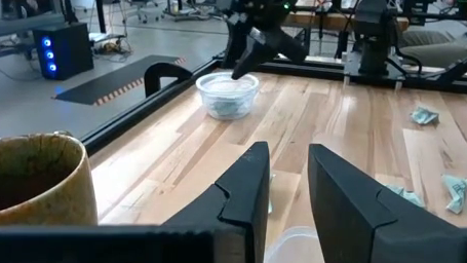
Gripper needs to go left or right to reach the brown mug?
From what I can see, left.
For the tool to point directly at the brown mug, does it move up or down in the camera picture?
Shift down.
